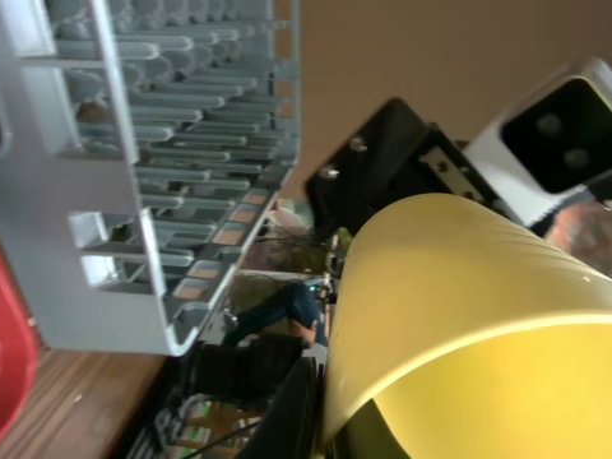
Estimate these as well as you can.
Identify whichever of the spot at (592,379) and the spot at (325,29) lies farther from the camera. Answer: spot at (325,29)
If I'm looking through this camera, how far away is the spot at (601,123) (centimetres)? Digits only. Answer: 16
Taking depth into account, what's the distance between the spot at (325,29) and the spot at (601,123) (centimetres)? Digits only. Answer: 74
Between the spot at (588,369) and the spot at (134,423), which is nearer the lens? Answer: spot at (588,369)
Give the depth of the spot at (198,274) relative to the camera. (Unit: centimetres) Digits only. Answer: 41
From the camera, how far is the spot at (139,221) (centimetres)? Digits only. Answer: 25
